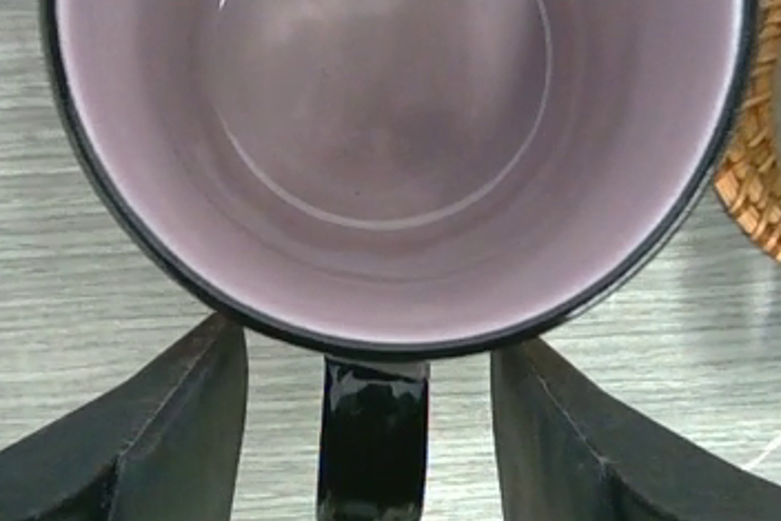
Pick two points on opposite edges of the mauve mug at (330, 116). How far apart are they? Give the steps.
Physical size ≈ 8.0 cm
Opposite edges: (63, 116), (731, 116)
Size in pixels = 731 - 63 = 668 px
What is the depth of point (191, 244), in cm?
10.7
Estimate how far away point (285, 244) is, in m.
0.130
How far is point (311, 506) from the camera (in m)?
0.211
